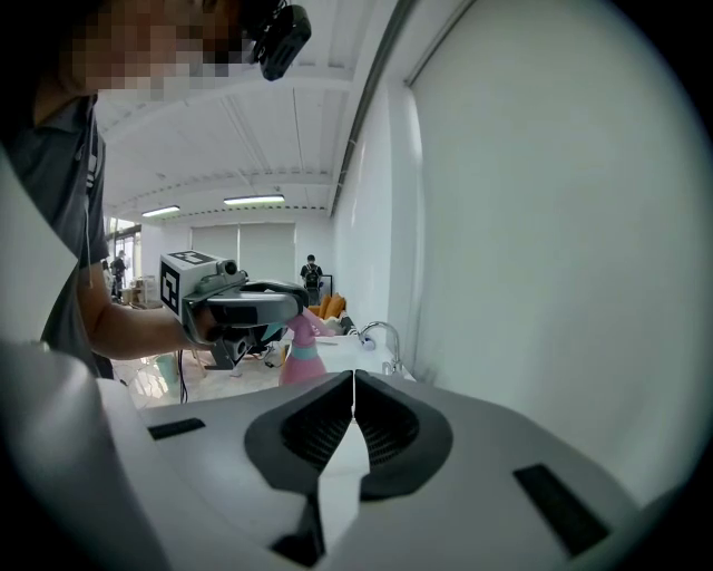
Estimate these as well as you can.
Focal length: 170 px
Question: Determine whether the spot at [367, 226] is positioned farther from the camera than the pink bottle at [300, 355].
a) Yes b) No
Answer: a) Yes

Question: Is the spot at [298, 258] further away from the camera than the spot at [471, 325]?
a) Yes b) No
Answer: a) Yes

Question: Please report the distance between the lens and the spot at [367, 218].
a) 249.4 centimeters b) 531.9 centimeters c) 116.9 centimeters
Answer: c) 116.9 centimeters

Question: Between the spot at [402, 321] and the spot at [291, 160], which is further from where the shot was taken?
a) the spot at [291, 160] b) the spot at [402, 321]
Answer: a) the spot at [291, 160]

